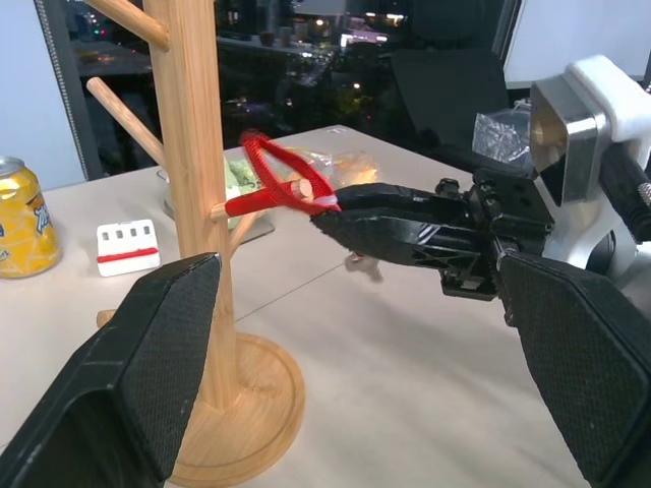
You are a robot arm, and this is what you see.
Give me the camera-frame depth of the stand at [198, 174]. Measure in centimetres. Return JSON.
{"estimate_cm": 20.4}
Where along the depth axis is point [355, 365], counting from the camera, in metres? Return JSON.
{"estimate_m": 0.344}
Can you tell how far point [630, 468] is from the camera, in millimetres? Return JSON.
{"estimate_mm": 62}
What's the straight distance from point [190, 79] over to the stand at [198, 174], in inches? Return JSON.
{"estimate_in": 1.8}
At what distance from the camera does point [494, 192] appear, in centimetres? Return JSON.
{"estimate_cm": 17.4}
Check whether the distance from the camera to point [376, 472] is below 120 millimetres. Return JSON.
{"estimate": false}
